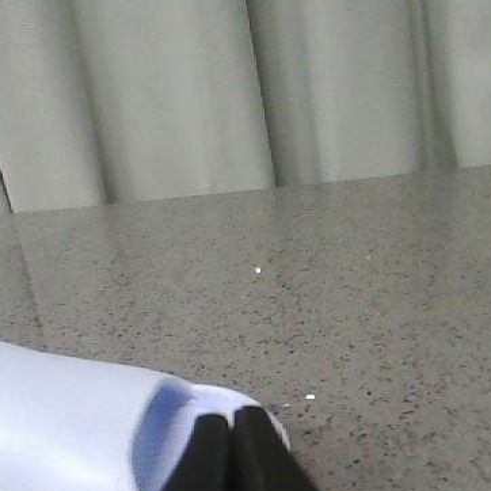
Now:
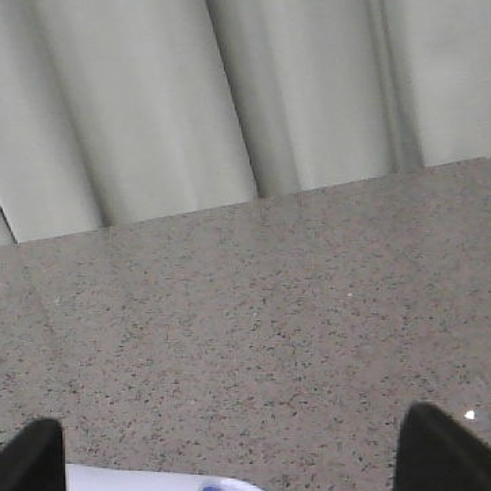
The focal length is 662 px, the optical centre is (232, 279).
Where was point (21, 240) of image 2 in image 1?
[17, 211]
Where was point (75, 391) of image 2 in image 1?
[40, 325]
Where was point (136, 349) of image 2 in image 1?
[118, 293]
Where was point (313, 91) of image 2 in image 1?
[345, 73]
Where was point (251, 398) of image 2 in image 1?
[243, 336]
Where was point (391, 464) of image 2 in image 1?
[407, 400]
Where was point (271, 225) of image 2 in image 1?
[287, 206]
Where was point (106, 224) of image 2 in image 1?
[110, 201]
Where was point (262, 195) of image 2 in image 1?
[279, 185]
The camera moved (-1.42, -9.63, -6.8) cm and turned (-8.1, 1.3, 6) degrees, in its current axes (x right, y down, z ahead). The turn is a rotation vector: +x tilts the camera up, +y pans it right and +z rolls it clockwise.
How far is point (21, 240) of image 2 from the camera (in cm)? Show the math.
In image 1: (17, 211)
Lens distortion: small
Without the rotation = (17, 211) rotated by (8.1, -1.3, -6) degrees = (-16, 138)
Shift in y = 138 - 240 = -102 px
Pixels from centre = 138 - 279 = -141 px
Depth = (focal length * move down - pixels from centre * move ahead) / shift = (662 * (-9.63) - (-141) * (-6.8)) / (-102) = (-6375.06 - 958.8) / (-102) = -7333.86 / (-102) = 71.9 cm
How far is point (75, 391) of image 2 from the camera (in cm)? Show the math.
In image 1: (40, 325)
Lens distortion: small
Without the rotation = (40, 325) rotated by (8.1, -1.3, -6) degrees = (25, 252)
Shift in y = 252 - 391 = -139 px
Pixels from centre = 252 - 279 = -27 px
Depth = (focal length * move down - pixels from centre * move ahead) / shift = (662 * (-9.63) - (-27) * (-6.8)) / (-139) = (-6375.06 - 183.6) / (-139) = -6558.66 / (-139) = 47.2 cm
